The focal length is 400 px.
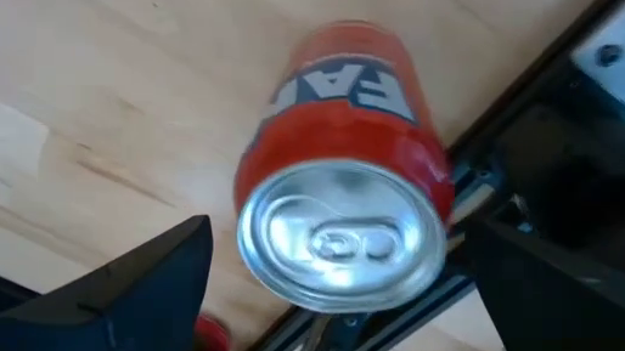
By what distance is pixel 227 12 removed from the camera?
0.634ft

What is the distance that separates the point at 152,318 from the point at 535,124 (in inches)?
6.69

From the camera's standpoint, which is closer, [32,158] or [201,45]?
[201,45]

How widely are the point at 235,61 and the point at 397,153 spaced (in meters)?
0.139

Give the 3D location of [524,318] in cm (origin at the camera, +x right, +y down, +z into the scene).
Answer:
(4.5, 3.1, 8.5)

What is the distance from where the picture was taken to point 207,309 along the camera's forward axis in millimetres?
332

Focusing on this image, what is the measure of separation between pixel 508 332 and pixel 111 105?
229 mm

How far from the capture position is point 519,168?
17.3cm

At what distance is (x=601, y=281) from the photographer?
6.8 centimetres

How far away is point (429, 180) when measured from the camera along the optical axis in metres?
0.097

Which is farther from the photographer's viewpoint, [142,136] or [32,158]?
[32,158]

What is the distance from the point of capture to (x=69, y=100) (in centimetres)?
23.3

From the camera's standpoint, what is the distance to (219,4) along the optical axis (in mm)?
191

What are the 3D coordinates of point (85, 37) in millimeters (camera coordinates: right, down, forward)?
(-122, -75, 209)

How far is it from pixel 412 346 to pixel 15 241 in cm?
33.0

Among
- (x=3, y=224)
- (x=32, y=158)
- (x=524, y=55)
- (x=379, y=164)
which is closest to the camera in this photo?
(x=379, y=164)

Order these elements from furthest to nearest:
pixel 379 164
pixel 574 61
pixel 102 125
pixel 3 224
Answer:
pixel 3 224, pixel 102 125, pixel 574 61, pixel 379 164

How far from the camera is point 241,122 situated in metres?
0.227

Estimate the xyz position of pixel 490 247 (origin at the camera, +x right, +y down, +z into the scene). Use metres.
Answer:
(0.044, 0.017, 0.097)

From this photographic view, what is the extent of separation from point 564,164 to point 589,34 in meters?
0.060

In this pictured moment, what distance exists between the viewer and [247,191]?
0.101m

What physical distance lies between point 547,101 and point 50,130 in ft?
0.918

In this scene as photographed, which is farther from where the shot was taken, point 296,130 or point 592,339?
point 296,130
